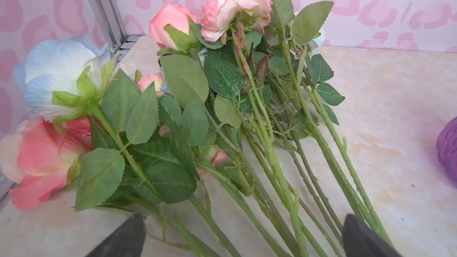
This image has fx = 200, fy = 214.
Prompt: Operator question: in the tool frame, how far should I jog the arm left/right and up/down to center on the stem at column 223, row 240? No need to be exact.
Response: Move 2 cm to the left and 7 cm down.

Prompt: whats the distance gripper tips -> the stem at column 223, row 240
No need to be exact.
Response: 8 cm in a straight line.

